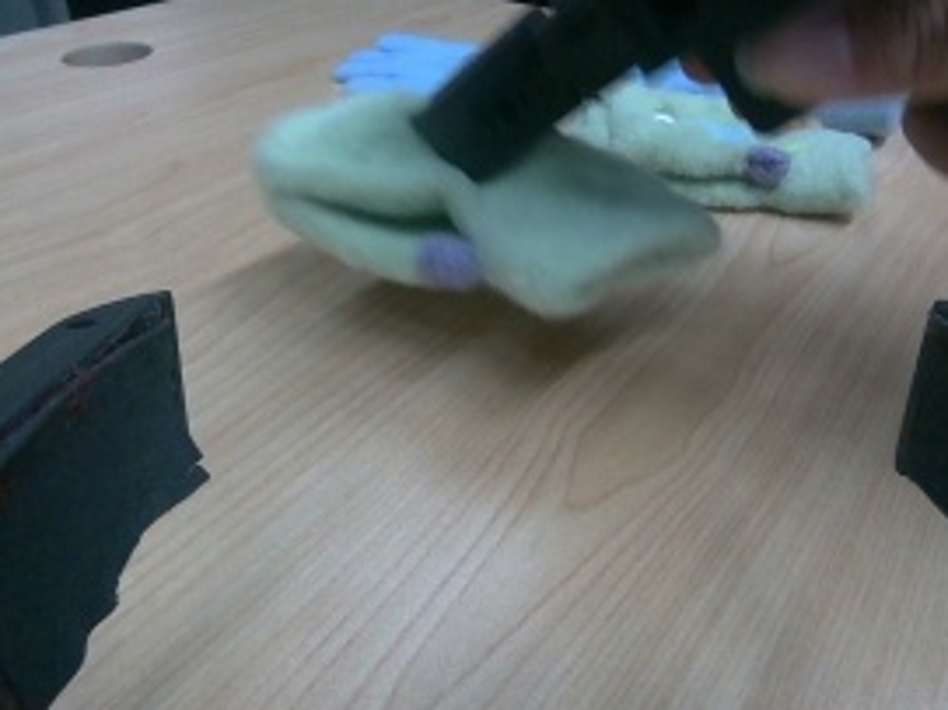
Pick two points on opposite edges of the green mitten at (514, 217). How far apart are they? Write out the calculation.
True span ≈ 11.5 cm
Edges: (261, 151), (691, 264)
Span in pixels = √((691 − 261)² + (264 − 151)²) = 445 px
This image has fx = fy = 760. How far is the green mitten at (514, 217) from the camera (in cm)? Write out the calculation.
Distance from the camera = focal length × true span ÷ span in pixels = 760 × 11.5 ÷ 445 = 19.6 cm
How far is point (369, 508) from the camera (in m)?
0.167
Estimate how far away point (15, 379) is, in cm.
7.1
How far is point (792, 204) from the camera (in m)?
0.280
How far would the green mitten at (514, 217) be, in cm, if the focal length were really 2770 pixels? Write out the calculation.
Distance from the camera = focal length × true span ÷ span in pixels = 2770 × 11.5 ÷ 445 = 71.6 cm
